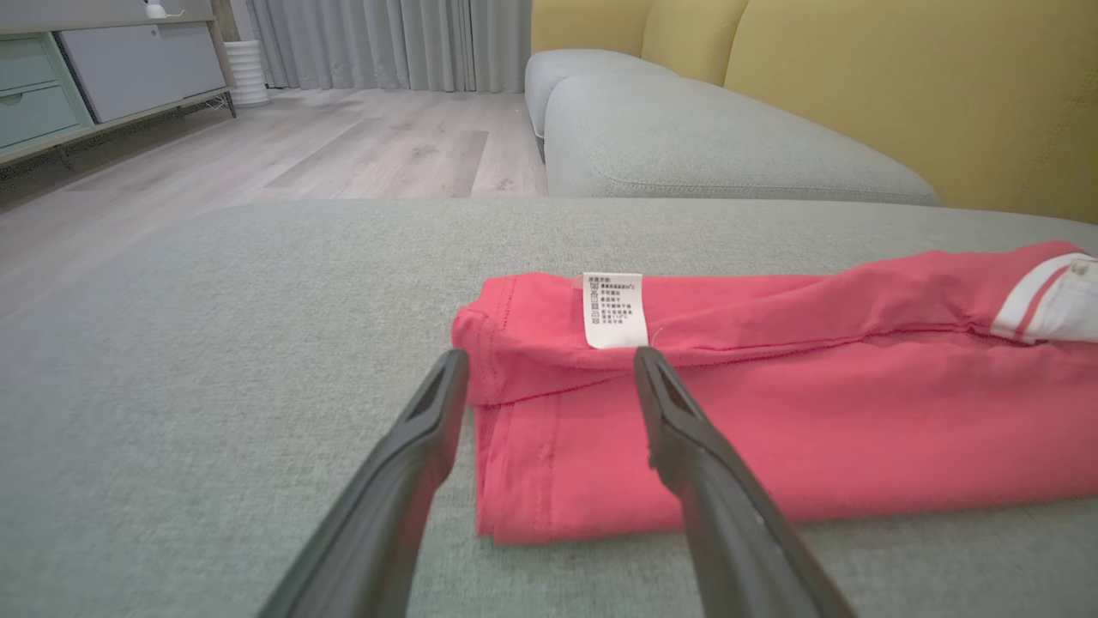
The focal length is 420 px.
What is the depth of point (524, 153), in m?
1.867
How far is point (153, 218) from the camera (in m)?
1.188
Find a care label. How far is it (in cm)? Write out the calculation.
Pixel: (613, 310)
Endpoints: (612, 273), (617, 347)
Size in pixels = √((617 - 612)² + (347 - 273)²) = 74 px
Actual size ≈ 3.3 cm
Depth = focal length · actual size / size in pixels = 420 · 3.3 / 74 = 18.7 cm
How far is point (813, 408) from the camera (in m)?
0.171
